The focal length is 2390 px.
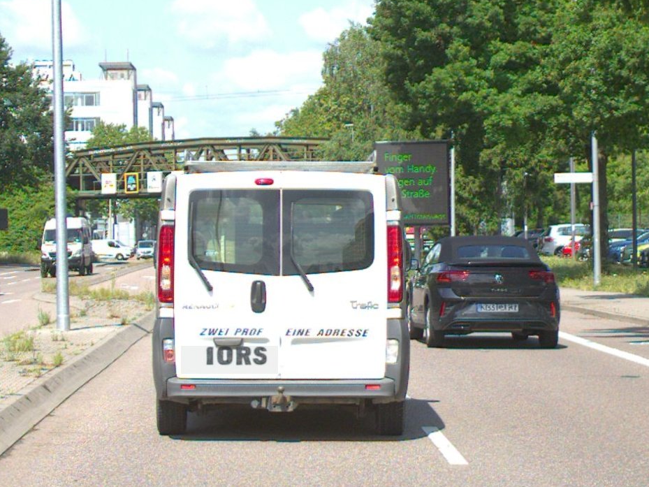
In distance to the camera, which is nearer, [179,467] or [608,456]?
[179,467]

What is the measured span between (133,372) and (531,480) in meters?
11.1

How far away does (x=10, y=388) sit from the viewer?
20.3 meters

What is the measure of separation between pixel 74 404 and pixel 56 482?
5.83 metres

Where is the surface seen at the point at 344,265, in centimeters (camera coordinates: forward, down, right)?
(1892, 18, 16)

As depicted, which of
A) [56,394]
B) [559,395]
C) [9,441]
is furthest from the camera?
[559,395]

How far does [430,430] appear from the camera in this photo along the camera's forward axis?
59.2 ft

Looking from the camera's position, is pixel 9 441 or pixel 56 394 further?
pixel 56 394

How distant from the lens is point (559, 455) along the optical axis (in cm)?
1630

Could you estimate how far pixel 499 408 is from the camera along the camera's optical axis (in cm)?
2040

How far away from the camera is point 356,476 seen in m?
14.9

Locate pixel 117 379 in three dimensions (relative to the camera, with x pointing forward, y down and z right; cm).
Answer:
(2406, 136, -209)

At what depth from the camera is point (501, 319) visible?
31053mm

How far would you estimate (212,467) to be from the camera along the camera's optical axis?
1538 centimetres

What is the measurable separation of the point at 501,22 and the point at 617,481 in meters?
54.9

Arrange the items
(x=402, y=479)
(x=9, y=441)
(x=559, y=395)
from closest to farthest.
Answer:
(x=402, y=479) < (x=9, y=441) < (x=559, y=395)

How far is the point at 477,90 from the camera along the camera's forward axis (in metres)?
68.6

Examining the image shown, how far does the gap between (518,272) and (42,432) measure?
47.8ft

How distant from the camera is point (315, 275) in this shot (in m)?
16.5

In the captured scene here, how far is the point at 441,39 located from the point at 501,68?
200 cm

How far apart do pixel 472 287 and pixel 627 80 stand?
21.5m

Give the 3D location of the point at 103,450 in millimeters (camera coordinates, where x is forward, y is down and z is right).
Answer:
(16421, 1413, -1522)

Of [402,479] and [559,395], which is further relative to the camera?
[559,395]
